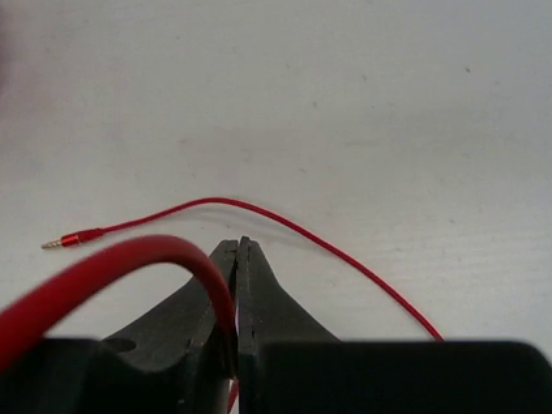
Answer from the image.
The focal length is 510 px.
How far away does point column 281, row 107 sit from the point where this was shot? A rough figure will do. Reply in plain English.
Close to 29cm.
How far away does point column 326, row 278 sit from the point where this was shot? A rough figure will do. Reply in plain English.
26cm from the camera.
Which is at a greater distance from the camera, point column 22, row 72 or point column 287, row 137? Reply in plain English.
I think point column 22, row 72.
